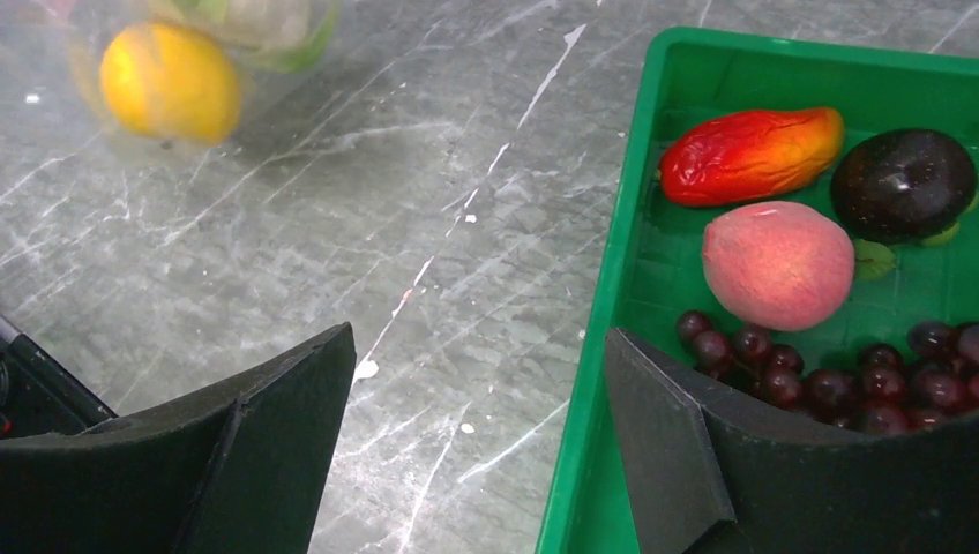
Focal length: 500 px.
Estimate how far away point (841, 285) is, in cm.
24.7
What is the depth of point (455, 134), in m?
0.375
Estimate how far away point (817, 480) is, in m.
0.050
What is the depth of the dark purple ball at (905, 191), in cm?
27.4
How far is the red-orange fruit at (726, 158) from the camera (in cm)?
29.0
